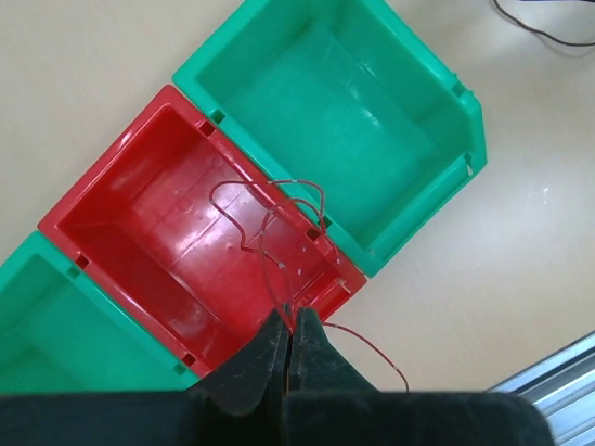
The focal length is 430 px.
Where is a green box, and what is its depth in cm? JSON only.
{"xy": [332, 94], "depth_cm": 32.0}
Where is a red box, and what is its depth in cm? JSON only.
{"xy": [139, 223], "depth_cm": 32.9}
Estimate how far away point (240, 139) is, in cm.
25.2
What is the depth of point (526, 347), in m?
0.35
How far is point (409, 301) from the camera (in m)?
0.35
